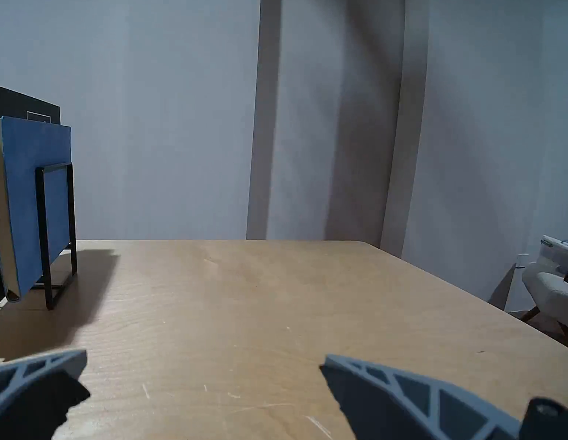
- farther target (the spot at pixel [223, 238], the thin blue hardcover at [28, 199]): spot at pixel [223, 238]
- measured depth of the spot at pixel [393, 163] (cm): 189.4
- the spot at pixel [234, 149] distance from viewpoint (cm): 143.2
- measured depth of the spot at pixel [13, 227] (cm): 23.3
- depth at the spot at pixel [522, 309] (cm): 236.2
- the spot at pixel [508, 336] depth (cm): 37.8
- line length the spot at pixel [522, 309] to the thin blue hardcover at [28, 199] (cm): 282.2
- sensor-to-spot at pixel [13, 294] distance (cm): 24.1
